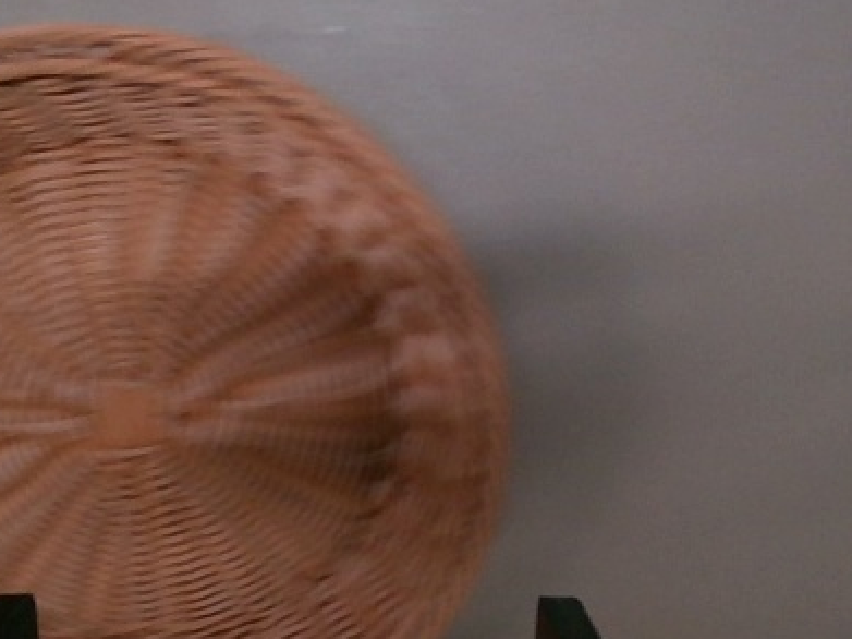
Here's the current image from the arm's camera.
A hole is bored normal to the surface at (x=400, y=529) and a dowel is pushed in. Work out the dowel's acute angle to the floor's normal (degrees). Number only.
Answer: 50
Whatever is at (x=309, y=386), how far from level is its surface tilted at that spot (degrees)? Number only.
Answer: 1
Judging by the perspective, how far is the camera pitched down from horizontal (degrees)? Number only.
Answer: 77
